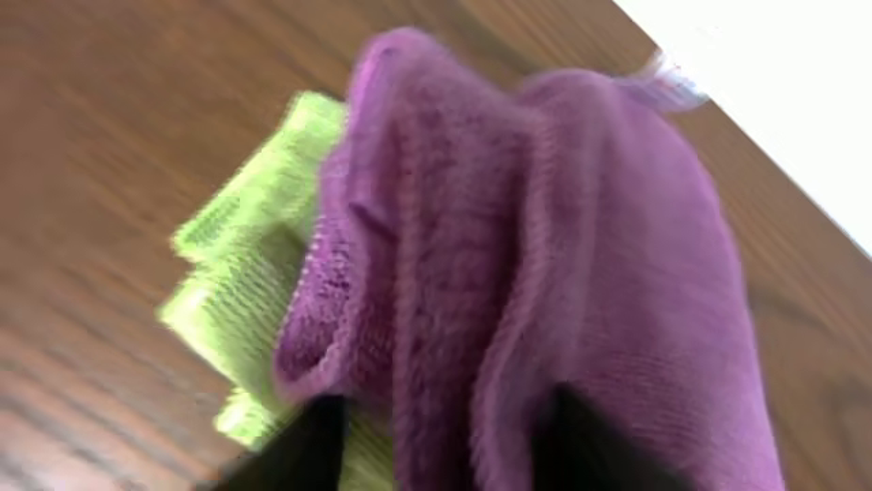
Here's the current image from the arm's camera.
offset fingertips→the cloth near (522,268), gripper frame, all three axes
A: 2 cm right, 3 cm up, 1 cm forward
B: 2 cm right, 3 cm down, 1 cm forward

A: 2 cm right, 3 cm up, 1 cm forward

